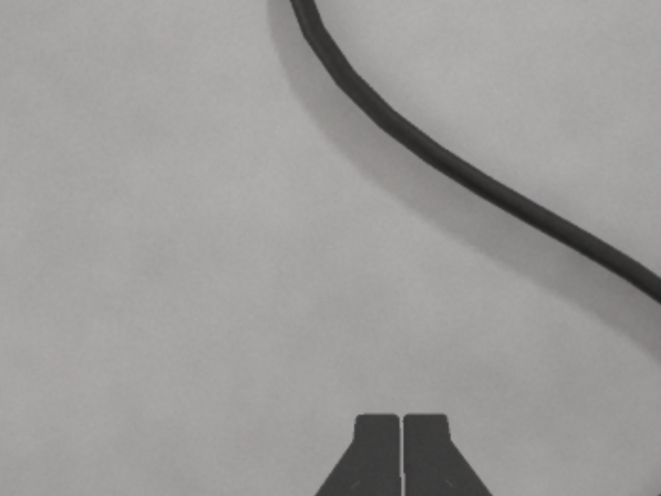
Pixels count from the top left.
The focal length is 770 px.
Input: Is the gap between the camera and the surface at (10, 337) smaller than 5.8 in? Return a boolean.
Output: false
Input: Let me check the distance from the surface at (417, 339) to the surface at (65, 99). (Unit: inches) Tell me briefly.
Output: Looks like 4.0 in.
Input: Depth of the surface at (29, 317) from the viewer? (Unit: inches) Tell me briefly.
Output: About 7.7 in from the camera.
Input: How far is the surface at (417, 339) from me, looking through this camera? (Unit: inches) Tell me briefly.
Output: About 7.4 in.
